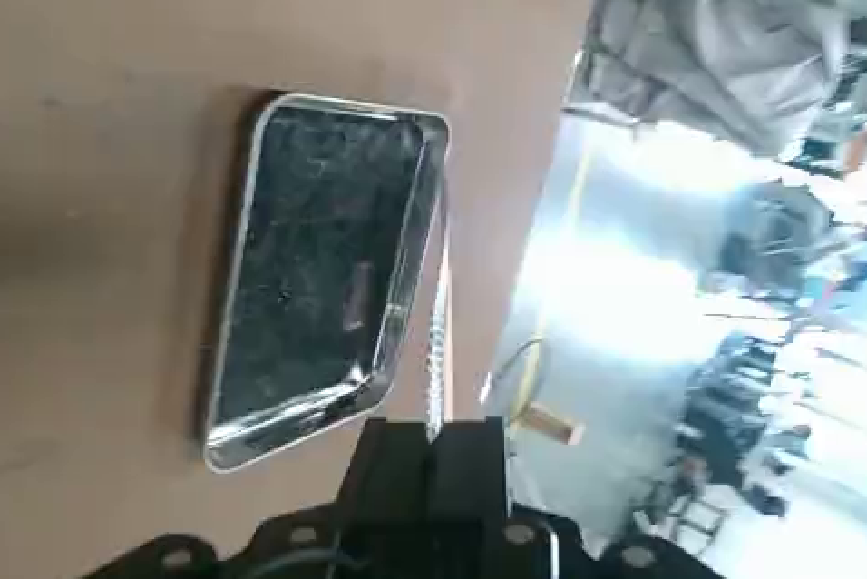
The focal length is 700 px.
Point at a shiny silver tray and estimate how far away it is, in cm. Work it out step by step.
Pixel: (341, 180)
Edge pixels: (299, 440), (355, 104)
Apparent span = √((355 − 299)² + (440 − 104)²) = 341 px
Actual span ≈ 26.3 cm
Depth = focal length × actual span / apparent span = 700 × 26.3 / 341 = 54.0 cm
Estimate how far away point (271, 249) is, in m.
0.477
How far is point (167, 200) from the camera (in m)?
0.396
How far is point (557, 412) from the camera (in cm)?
350.5
